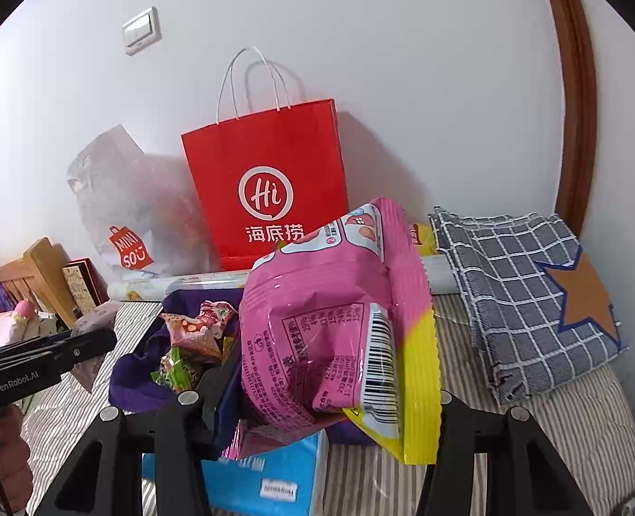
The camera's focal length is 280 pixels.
The surface at 453,277: less than 18 cm from camera?
A. Yes
B. No
=> B.
Between the surface at 156,226 and the surface at 397,326, which is at greater depth?
A. the surface at 156,226
B. the surface at 397,326
=> A.
In this picture, how far from the camera is the surface at 384,139?
A. 170 cm
B. 43 cm
C. 86 cm
D. 22 cm
=> B.
